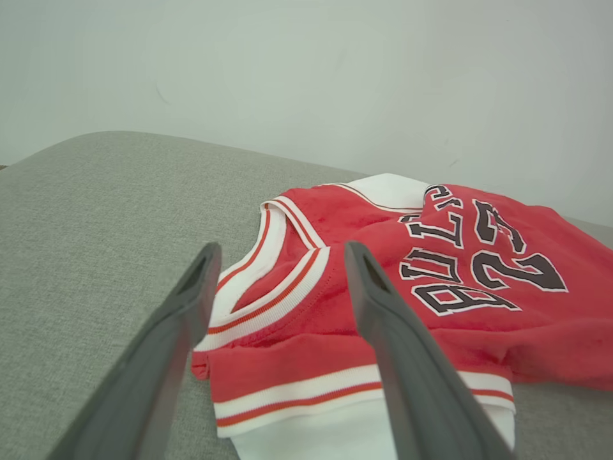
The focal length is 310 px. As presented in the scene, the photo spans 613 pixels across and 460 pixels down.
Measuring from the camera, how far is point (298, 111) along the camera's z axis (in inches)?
21.91

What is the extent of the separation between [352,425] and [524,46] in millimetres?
631

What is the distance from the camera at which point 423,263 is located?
233 mm

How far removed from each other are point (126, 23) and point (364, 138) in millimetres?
452

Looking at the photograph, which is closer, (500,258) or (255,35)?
(500,258)

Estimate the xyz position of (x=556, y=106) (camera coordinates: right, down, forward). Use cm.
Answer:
(43.7, -21.6, 56.0)

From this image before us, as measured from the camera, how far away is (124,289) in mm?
179

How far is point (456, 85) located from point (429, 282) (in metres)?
0.46

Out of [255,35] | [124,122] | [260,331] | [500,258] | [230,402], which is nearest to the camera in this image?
[230,402]

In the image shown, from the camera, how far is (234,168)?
345mm

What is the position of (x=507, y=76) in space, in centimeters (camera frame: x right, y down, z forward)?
(33.6, -25.7, 53.6)

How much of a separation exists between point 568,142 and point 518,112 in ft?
0.40

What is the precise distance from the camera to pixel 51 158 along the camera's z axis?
12.10 inches

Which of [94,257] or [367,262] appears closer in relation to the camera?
[367,262]

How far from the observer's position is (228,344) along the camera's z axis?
154 mm

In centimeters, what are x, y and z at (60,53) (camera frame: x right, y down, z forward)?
(-43.4, -31.5, 49.7)

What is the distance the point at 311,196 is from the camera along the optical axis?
0.28 metres

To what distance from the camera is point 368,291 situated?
81mm

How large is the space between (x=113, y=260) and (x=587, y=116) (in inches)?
30.12

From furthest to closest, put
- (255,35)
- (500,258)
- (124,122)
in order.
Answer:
(124,122), (255,35), (500,258)

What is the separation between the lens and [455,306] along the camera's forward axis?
198mm

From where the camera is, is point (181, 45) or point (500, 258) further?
point (181, 45)

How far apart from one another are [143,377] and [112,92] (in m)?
0.64
